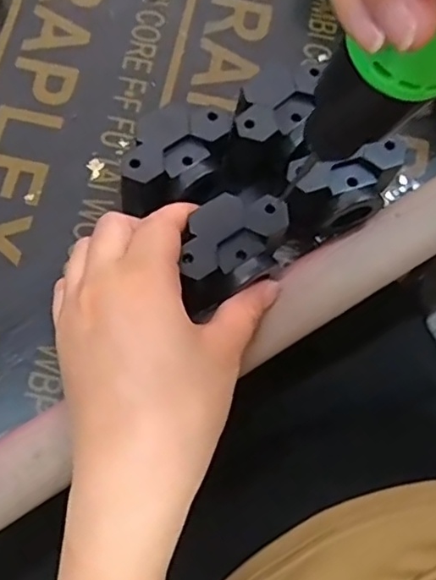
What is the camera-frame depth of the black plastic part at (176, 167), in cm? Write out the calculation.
Edges: (122, 160), (219, 160)
Real size across the line of sight ≈ 4.8 cm
Size in the image = 219 − 122 = 97 px
Focal length ≈ 590 px
Distance from the camera = focal length × real size / size in the image = 590 × 4.8 / 97 = 29.2 cm
